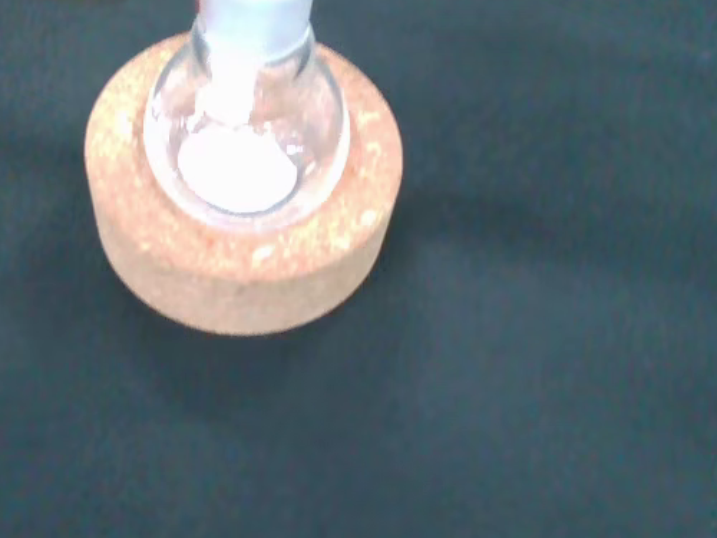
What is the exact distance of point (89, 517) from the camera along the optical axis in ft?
0.644

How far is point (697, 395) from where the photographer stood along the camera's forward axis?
23.5 centimetres

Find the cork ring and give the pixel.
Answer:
[245,248]

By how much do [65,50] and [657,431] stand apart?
0.650 feet

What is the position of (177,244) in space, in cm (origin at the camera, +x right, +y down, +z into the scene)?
(-4.2, -0.6, 20.1)

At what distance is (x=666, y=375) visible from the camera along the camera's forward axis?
0.237 m

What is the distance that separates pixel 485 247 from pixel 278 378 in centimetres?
7.1

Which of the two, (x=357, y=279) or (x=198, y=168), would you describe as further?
(x=357, y=279)

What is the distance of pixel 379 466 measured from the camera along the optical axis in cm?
21.2

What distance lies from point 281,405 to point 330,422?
0.013 m

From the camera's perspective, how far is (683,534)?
21.5 cm

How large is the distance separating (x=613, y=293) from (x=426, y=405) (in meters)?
0.066

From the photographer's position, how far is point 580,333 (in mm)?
239

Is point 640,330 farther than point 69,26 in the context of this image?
No

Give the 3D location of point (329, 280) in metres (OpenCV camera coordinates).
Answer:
(-0.007, 0.003, 0.213)

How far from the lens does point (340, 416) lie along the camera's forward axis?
0.217 m

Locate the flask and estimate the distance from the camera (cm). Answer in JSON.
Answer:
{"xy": [245, 119], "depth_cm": 19.8}

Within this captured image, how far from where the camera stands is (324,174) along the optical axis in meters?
0.213

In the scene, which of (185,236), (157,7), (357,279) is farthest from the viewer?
(157,7)
